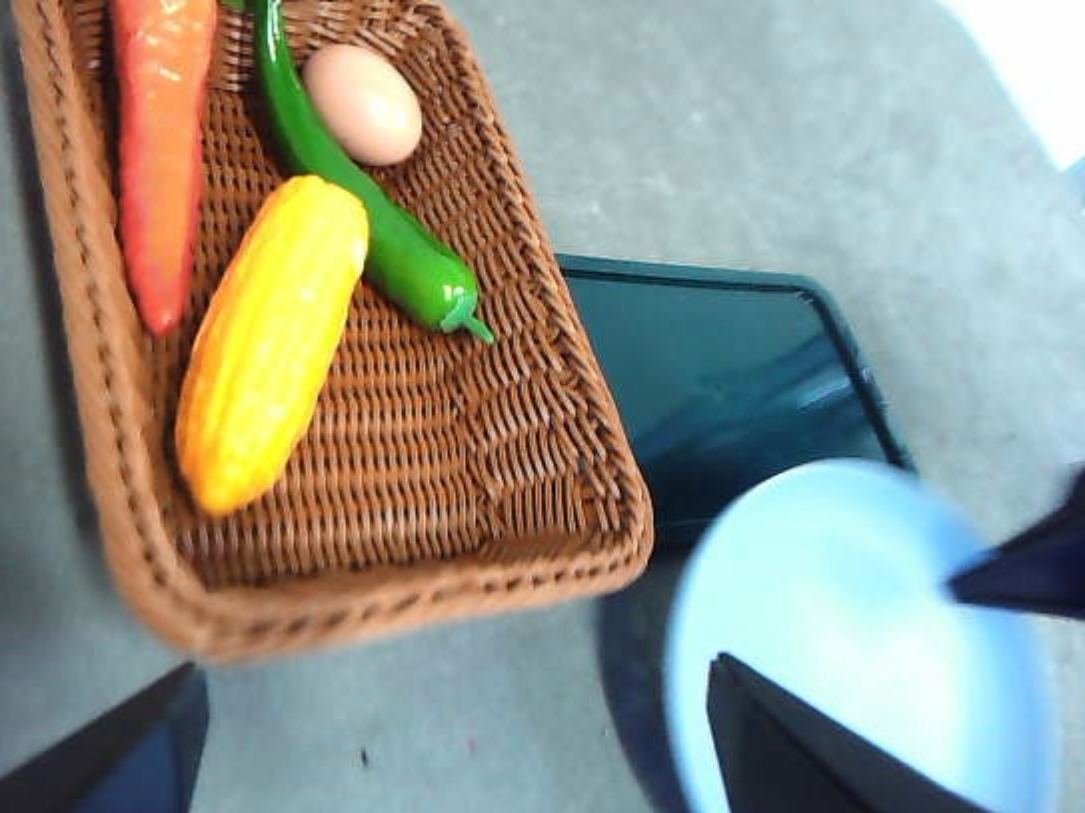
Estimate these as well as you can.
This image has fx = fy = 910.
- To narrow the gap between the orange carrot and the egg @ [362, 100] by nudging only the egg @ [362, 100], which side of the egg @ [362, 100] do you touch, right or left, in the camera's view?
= right
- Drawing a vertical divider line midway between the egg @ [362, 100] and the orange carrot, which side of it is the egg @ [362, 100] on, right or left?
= right
